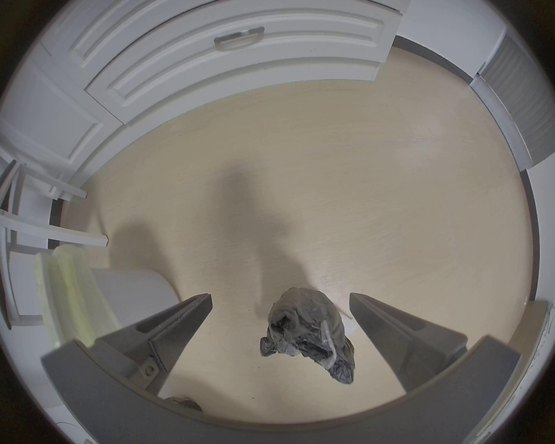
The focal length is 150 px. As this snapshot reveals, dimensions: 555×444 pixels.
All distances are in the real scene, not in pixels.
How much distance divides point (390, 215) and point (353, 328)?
0.227 metres

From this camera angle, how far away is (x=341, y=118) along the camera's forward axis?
301mm

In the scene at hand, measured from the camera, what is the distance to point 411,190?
0.846 feet

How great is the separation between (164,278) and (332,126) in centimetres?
50.6

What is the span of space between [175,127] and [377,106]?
0.581 m

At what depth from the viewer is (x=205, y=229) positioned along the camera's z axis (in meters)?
0.276

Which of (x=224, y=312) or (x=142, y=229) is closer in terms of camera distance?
(x=224, y=312)

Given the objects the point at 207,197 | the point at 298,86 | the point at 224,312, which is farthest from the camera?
the point at 298,86

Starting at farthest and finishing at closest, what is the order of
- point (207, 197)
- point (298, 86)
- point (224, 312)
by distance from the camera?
point (298, 86) > point (207, 197) > point (224, 312)

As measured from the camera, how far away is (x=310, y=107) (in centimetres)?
31.2

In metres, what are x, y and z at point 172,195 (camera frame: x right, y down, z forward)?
(-0.243, -0.062, 0.299)

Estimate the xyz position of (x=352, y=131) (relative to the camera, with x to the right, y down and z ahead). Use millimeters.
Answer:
(172, -210, 292)

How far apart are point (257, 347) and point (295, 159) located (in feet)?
1.221

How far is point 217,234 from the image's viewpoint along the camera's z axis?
27.3 cm

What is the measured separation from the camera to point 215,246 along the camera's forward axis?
269 millimetres

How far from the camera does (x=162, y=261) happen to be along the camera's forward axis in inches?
10.77

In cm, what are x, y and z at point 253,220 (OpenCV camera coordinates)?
(-4.5, -0.3, 27.1)

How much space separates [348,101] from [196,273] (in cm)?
55.3

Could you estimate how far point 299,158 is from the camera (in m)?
0.287

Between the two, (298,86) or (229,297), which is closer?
(229,297)

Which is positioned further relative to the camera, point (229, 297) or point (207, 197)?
point (207, 197)

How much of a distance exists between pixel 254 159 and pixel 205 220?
0.522 feet

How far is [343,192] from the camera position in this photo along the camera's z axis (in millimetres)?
268
